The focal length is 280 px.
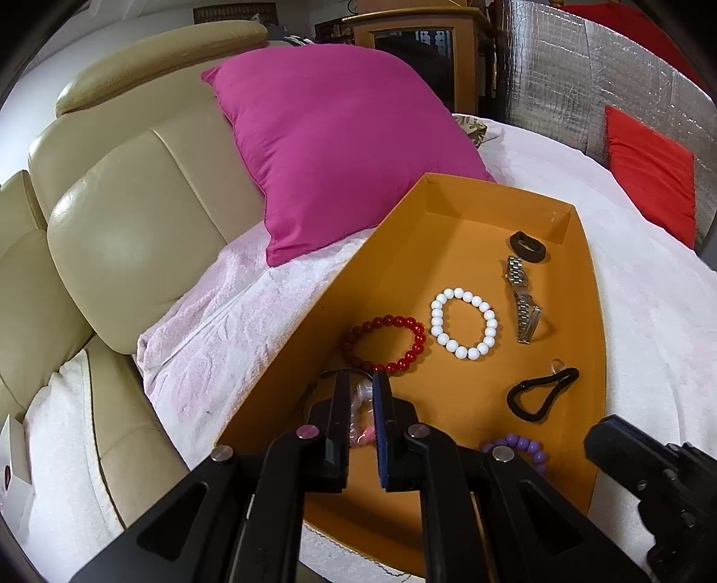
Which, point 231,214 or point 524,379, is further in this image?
point 231,214

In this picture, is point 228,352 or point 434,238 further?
point 434,238

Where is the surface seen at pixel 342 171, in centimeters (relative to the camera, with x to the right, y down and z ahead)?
(-1.7, -14.9, 27.4)

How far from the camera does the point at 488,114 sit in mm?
743

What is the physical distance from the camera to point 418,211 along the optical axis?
320mm

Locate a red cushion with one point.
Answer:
(649, 175)

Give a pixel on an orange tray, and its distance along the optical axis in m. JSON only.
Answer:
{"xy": [403, 233], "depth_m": 0.293}

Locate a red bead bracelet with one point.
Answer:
(385, 343)

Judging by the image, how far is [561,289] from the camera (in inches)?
9.06

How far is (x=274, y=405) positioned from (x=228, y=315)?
0.148 meters

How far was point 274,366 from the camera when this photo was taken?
0.161 m

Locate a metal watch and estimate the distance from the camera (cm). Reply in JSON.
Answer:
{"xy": [522, 298], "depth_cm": 21.7}

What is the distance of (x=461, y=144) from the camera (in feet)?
1.170

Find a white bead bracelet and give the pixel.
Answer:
[464, 323]

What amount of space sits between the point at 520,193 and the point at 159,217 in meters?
0.448

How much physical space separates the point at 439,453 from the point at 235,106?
0.400m

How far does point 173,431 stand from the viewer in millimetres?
223

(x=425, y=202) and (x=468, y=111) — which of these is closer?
(x=425, y=202)

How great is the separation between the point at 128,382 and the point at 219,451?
1.182ft

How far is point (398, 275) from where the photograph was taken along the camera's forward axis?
0.899 ft

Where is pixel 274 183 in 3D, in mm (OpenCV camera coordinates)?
(-93, -139, 277)

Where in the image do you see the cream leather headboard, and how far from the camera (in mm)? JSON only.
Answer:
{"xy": [134, 215], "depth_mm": 253}

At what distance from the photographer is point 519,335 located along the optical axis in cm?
20.0
